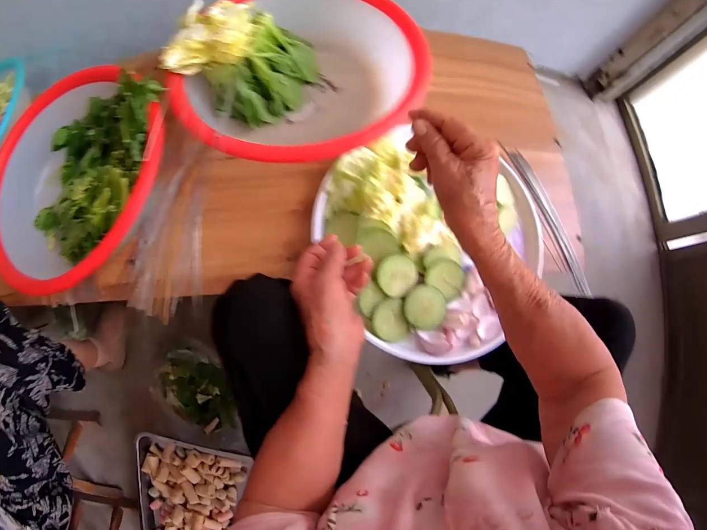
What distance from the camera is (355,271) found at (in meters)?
0.388

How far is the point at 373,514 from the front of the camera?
0.243m

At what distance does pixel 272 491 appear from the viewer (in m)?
0.281

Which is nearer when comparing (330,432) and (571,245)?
(330,432)

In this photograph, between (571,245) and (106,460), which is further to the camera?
(106,460)

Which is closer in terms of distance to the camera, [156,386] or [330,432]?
[330,432]

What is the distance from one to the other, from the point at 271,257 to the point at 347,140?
20.2cm

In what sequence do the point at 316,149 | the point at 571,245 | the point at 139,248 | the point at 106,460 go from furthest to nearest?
1. the point at 106,460
2. the point at 571,245
3. the point at 139,248
4. the point at 316,149

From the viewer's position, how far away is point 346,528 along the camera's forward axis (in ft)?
0.751

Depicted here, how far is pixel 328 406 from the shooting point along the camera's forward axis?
1.030ft

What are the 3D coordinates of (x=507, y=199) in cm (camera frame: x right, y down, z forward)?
(24.7, -10.7, 51.0)

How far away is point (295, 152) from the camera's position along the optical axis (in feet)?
1.293

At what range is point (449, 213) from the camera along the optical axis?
28.7 cm

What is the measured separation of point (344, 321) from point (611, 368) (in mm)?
272

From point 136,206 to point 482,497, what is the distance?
0.480 metres

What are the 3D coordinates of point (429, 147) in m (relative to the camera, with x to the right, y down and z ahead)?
(0.067, -0.102, 0.283)

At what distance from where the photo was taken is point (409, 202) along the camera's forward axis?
49.6cm

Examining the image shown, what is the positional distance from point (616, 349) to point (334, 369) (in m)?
0.434

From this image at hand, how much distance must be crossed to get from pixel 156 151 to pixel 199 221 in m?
0.136

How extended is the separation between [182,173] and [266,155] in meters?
0.198

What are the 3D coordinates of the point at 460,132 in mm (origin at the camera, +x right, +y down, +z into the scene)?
(90, -111, 265)

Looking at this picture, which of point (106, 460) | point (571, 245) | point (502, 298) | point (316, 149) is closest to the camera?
point (502, 298)

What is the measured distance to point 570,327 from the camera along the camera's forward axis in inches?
10.47
